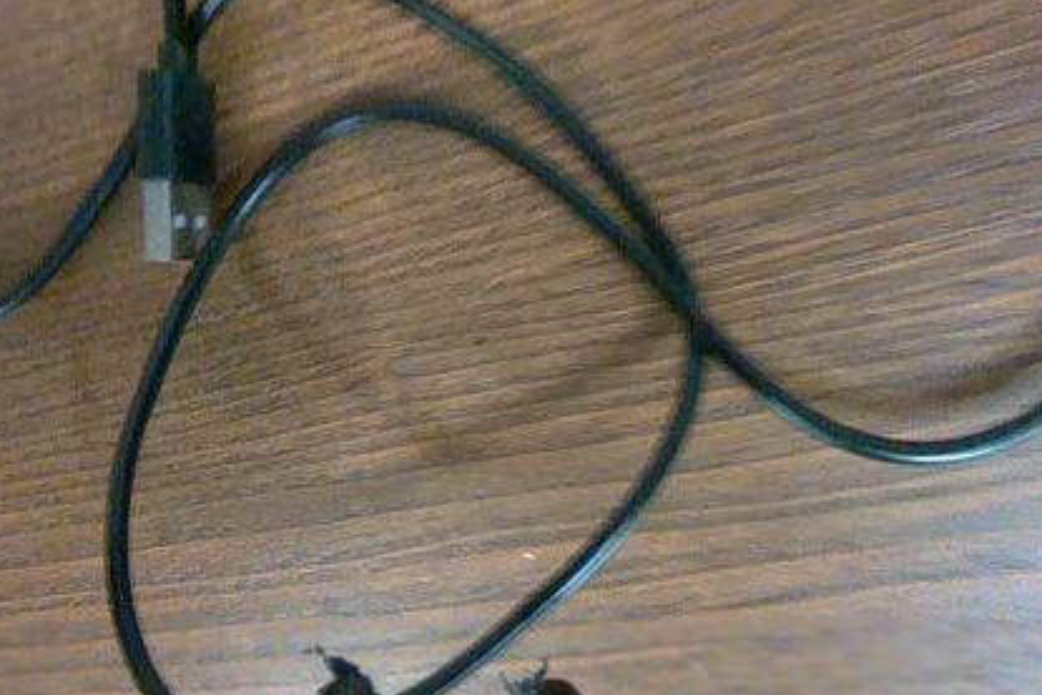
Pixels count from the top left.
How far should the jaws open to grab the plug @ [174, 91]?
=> roughly 0.012 m
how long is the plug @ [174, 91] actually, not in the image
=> roughly 0.036 m
